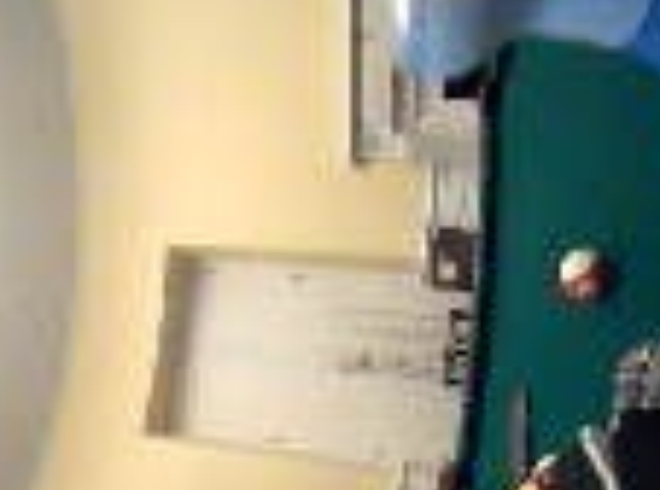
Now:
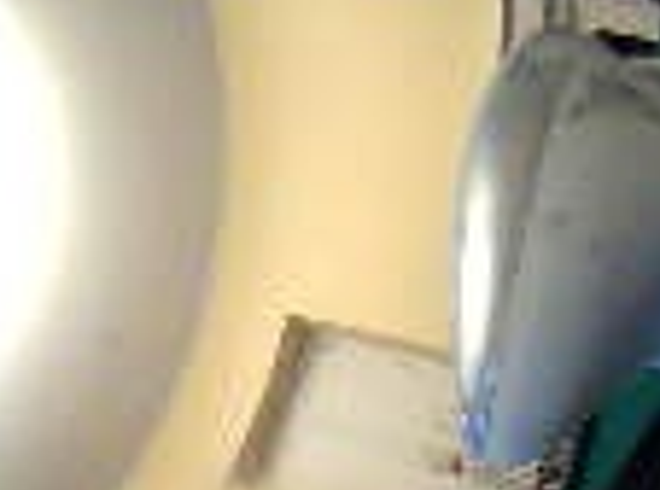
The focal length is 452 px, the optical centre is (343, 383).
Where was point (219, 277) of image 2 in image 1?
[87, 224]
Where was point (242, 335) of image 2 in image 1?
[124, 284]
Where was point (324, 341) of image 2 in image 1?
[210, 266]
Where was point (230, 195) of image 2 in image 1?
[84, 136]
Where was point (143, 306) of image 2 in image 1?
[16, 272]
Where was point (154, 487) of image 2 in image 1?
[74, 455]
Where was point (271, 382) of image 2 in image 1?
[165, 317]
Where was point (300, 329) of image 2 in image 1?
[184, 258]
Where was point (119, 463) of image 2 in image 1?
[32, 441]
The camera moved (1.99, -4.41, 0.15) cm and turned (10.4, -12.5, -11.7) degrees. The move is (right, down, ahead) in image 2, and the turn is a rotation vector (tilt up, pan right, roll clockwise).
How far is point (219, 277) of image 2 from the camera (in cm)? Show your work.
Match in image 1: (87, 224)
Lens distortion: too large to triangulate
Depth ~ 388.4 cm
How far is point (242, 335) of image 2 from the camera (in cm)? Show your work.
Match in image 1: (124, 284)
Lens distortion: too large to triangulate
Depth ~ 383.7 cm
